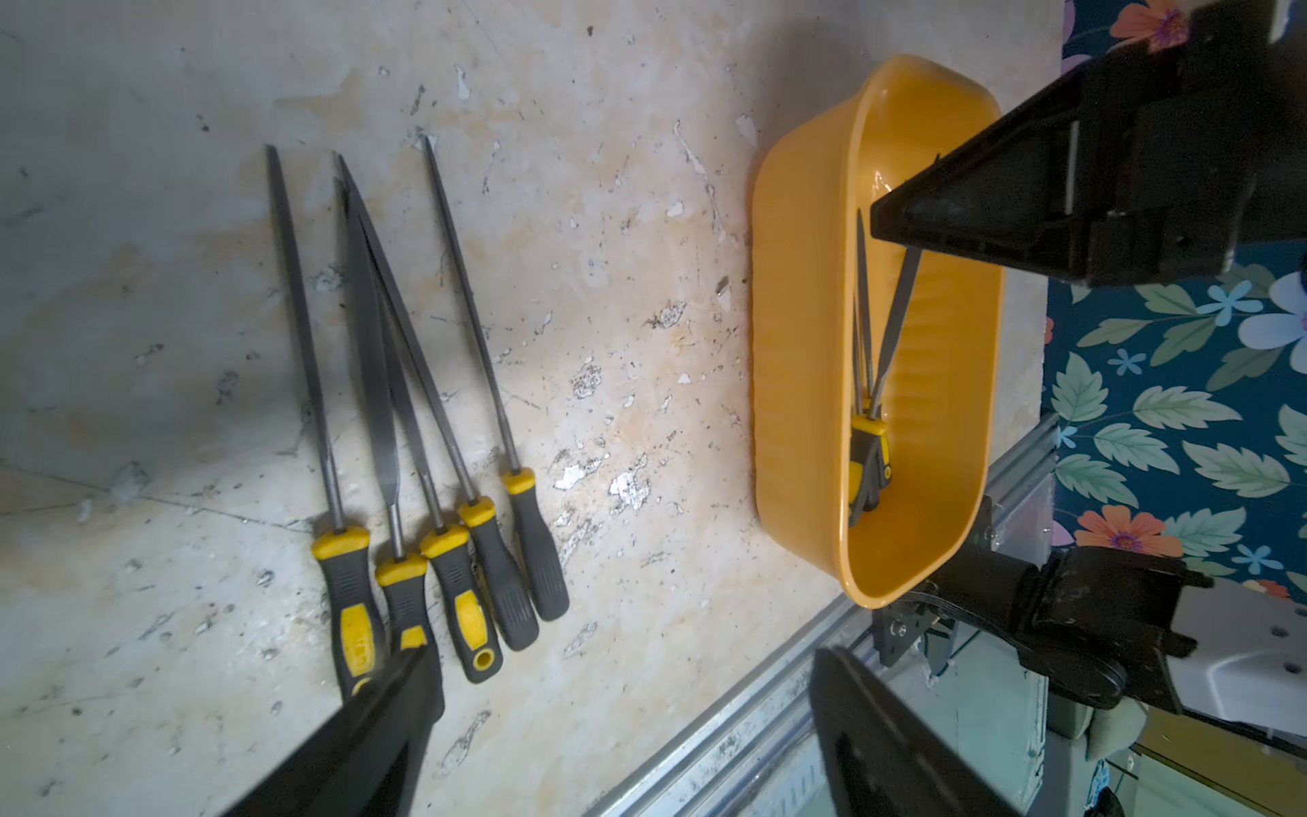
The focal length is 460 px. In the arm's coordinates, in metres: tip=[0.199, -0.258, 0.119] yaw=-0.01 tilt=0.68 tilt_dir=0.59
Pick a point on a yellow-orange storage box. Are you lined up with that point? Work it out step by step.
Yellow-orange storage box: at (792, 339)
Spot straight below the gripper: (494, 529)
Offset right in the picture ~ 0.141 m
Offset up in the picture ~ 0.068 m
Picture right, in the arm's axes = (cos(yaw), sin(yaw)) = (cos(-0.01), sin(-0.01)) = (1.000, -0.010)
Picture up, in the arm's axes = (-sin(yaw), cos(yaw)) = (0.010, 1.000)
Move = offset right * picture right + offset up * picture up = 0.141 * (1.000, -0.010) + 0.068 * (0.010, 1.000) = (0.142, 0.067) m
Target = tip + move = (0.199, -0.258) + (0.142, 0.067) = (0.341, -0.191) m
Distance to move = sqrt(0.142**2 + 0.067**2) = 0.157 m
Lined up (within 0.02 m)? 0.157 >= 0.02, so no
